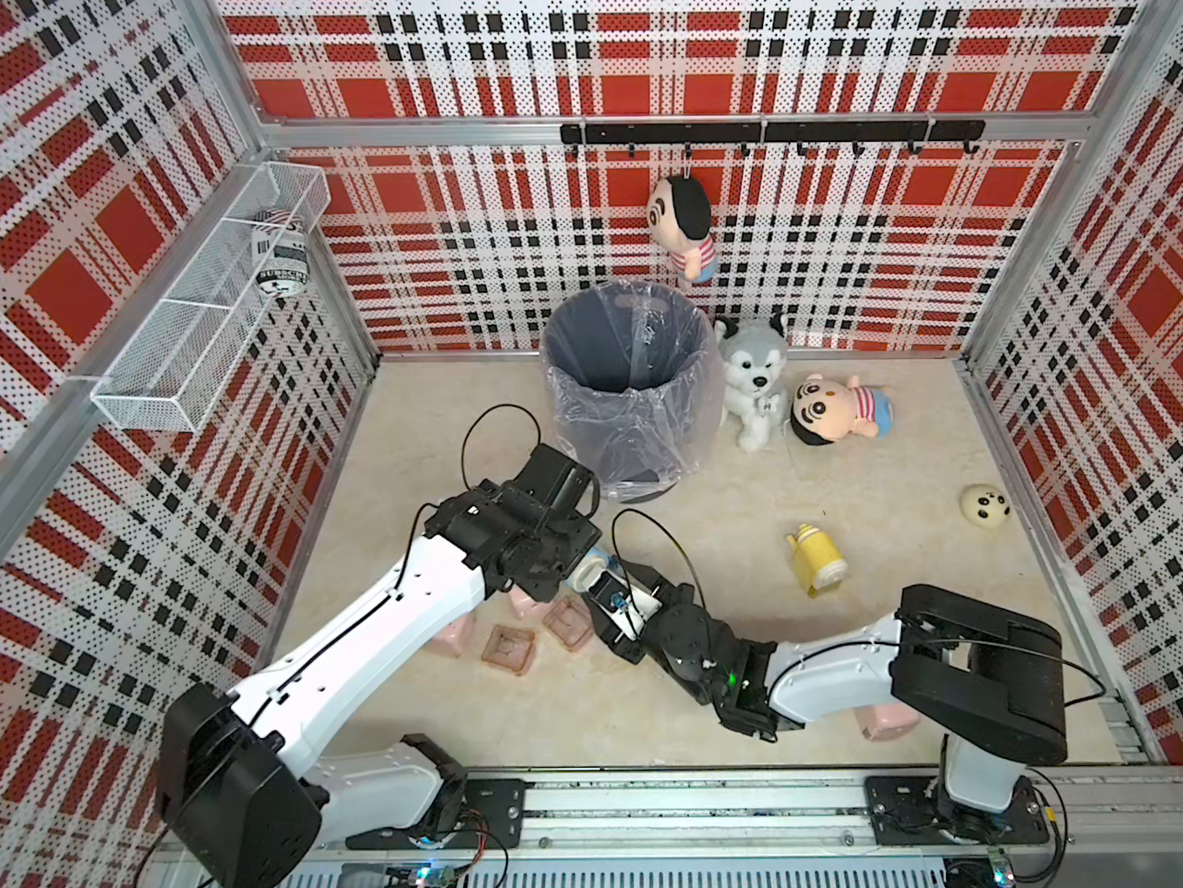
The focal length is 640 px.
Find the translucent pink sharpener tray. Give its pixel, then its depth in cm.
(511, 650), 87.9 cm
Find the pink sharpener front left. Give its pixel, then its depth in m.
(452, 640), 0.824 m
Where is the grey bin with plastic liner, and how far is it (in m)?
(633, 371), 0.990 m
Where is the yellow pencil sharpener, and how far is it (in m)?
(820, 563), 0.882 m
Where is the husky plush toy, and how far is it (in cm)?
(754, 353), 97.0 cm
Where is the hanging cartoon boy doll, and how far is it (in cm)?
(681, 213), 92.1 cm
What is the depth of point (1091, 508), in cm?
96.8
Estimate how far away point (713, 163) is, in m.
0.99
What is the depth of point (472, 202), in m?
1.03
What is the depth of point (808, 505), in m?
1.03
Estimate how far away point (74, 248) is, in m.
0.64
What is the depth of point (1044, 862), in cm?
72.0
